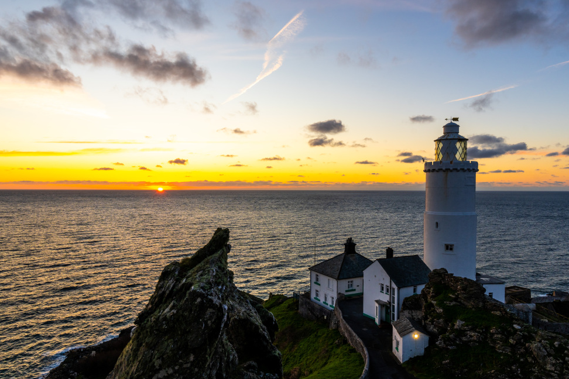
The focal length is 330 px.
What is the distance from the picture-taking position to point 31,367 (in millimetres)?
33475

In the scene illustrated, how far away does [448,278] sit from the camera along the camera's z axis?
26.7m

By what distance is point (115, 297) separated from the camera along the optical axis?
169 ft

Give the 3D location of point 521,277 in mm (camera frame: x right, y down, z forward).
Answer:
(45593, 17056, 59769)

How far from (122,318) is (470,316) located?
41769mm

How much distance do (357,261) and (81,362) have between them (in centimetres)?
3047

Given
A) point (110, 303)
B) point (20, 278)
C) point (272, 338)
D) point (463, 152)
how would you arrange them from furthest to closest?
point (20, 278)
point (110, 303)
point (463, 152)
point (272, 338)

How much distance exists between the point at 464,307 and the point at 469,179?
13.0m

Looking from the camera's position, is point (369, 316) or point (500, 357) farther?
point (369, 316)

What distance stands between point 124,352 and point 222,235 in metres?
4.80

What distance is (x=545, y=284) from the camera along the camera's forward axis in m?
55.4

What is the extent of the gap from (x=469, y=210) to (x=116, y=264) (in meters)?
67.5

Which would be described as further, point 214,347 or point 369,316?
point 369,316

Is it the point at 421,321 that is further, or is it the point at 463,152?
the point at 463,152

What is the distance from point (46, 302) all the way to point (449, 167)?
5658cm

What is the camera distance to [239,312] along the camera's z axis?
1193cm

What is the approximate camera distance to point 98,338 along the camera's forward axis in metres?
38.7

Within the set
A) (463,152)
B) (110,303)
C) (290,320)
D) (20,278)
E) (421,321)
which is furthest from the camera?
(20,278)

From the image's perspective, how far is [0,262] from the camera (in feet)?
227

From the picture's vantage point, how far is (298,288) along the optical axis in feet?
184

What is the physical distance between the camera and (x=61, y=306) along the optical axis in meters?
48.0

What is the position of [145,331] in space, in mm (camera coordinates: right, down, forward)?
(-3499, 3642, 8433)

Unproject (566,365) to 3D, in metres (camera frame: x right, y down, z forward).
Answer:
(17.35, 10.88, 18.68)
